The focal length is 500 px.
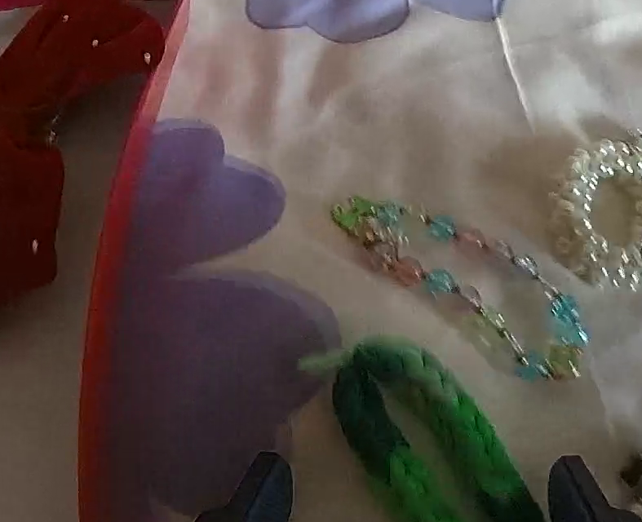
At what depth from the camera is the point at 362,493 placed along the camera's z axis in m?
0.115

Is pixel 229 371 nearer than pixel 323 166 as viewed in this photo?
Yes

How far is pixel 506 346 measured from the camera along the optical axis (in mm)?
137

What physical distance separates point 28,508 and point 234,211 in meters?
0.103

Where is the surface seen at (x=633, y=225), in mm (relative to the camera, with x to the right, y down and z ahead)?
(114, -17, 161)

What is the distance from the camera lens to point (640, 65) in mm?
199

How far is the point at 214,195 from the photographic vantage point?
15.6 centimetres

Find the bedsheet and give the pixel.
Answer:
[608,43]

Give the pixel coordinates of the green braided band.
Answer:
(436,475)

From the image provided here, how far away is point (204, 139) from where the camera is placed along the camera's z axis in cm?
17.0

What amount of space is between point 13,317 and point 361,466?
10.4cm

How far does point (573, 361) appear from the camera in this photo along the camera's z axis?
0.136 meters

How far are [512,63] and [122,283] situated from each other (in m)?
0.172

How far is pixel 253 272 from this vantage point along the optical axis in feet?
0.464

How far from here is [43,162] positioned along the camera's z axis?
128 mm

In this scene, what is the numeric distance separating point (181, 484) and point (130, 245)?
0.224 feet

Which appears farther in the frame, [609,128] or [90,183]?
[609,128]

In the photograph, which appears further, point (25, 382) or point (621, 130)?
point (621, 130)

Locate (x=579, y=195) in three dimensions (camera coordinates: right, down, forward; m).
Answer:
(0.090, -0.026, 0.162)
